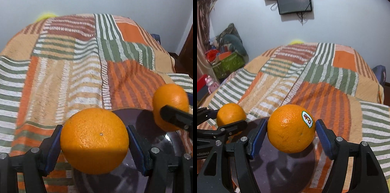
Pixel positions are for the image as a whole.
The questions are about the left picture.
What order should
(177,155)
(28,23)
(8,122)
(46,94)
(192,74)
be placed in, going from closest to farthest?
(177,155) → (8,122) → (46,94) → (28,23) → (192,74)

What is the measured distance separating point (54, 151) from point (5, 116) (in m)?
0.174

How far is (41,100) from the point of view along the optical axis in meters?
0.212

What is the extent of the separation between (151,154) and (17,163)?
9.6cm

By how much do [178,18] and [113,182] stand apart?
6.820ft

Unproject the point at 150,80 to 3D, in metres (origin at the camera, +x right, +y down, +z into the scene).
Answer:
(0.140, -0.041, 0.282)

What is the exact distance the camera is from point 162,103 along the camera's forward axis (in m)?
0.125

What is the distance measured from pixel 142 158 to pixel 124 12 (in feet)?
4.639

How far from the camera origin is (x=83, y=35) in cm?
37.5

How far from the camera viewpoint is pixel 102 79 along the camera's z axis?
25.9cm

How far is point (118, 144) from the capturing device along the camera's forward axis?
0.086 metres

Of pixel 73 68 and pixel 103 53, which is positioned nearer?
pixel 73 68

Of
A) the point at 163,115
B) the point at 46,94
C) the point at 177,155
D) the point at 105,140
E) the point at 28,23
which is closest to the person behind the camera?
the point at 105,140

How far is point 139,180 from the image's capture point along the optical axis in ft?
0.447

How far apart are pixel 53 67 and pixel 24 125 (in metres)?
0.170

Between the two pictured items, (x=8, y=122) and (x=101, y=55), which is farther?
(x=101, y=55)

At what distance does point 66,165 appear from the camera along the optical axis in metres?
0.145

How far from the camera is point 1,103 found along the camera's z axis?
0.604 feet

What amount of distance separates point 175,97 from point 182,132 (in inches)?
5.16

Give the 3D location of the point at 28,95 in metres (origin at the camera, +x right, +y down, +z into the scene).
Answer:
(-0.147, -0.003, 0.222)

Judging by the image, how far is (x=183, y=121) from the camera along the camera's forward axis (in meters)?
0.089

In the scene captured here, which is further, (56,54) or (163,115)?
(56,54)

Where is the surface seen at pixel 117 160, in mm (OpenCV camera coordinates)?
(17, 54, 87)
